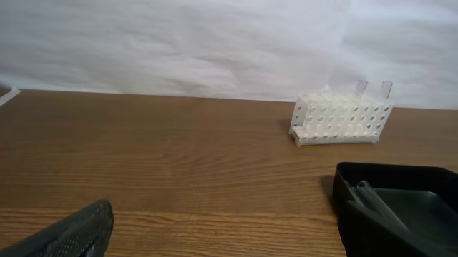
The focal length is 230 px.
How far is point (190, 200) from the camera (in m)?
0.327
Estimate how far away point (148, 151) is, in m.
0.419
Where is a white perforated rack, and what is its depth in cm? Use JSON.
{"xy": [338, 118], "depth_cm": 43.8}
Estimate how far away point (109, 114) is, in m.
0.528
